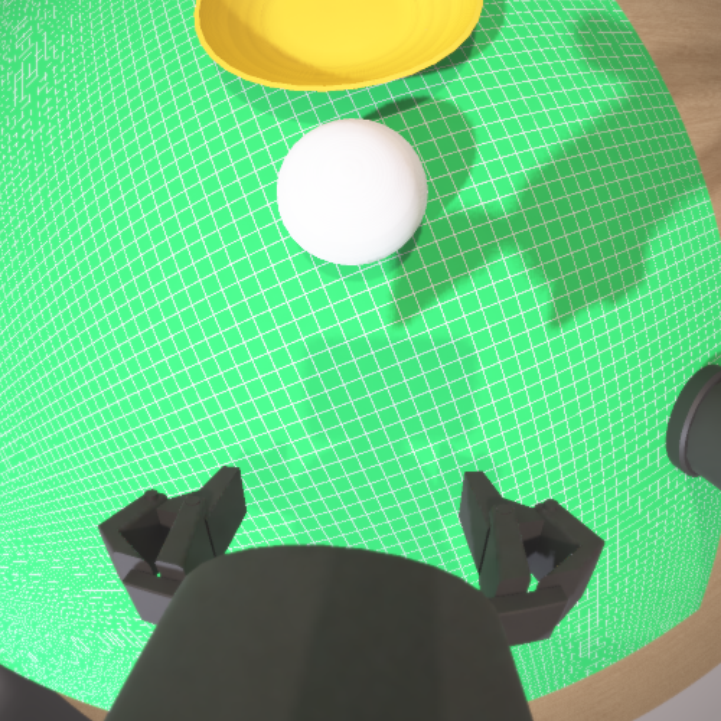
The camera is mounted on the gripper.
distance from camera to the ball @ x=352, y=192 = 12 cm.
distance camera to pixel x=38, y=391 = 22 cm.
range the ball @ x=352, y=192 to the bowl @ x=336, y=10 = 15 cm.
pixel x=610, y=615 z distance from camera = 26 cm.
